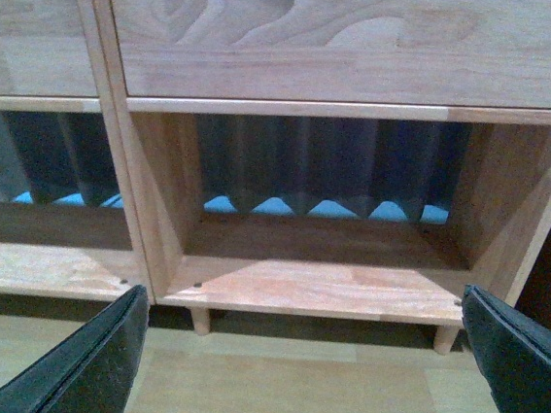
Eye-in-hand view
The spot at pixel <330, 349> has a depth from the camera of 72.8 cm.
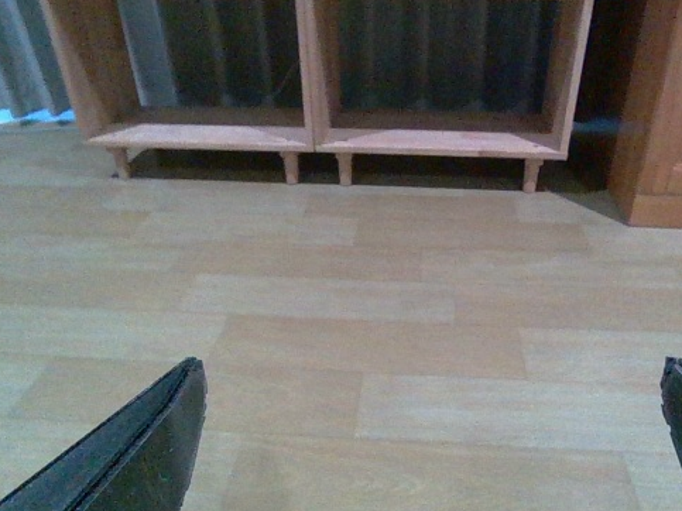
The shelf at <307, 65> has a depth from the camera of 127.8 cm.
